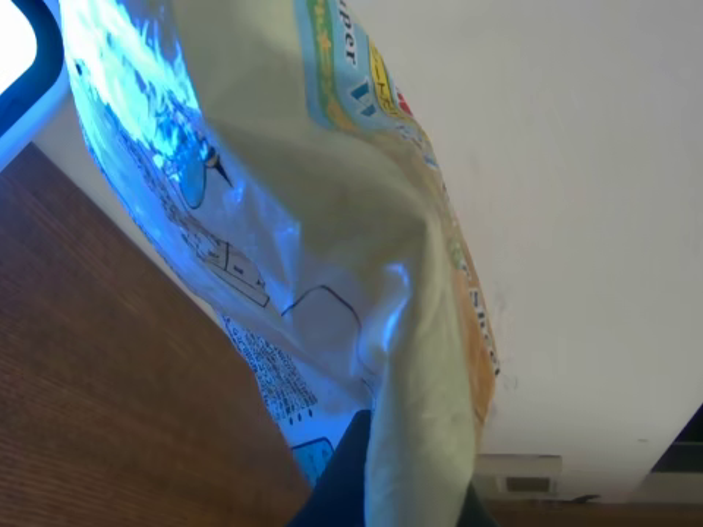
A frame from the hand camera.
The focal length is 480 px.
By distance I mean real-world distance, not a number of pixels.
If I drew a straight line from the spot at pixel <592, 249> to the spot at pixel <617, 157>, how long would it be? 2.5 inches
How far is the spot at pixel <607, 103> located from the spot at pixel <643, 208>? 2.6 inches
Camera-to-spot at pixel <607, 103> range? 7.0 inches
